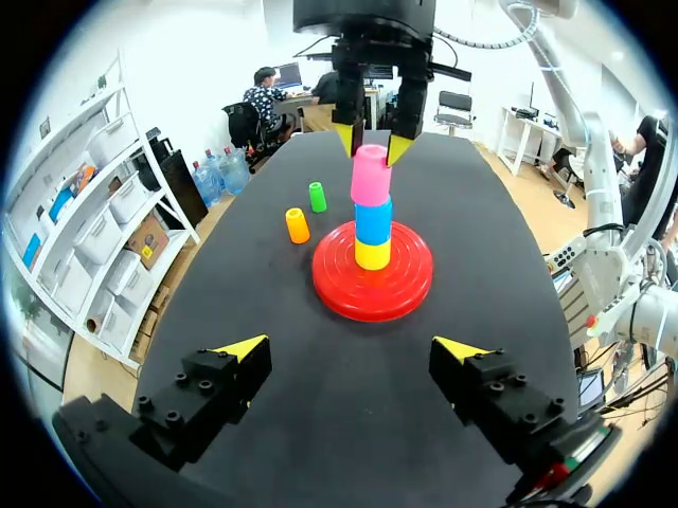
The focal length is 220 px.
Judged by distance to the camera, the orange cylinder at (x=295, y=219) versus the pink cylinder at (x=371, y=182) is farther.
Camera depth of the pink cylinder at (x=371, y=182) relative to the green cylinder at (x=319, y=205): closer.
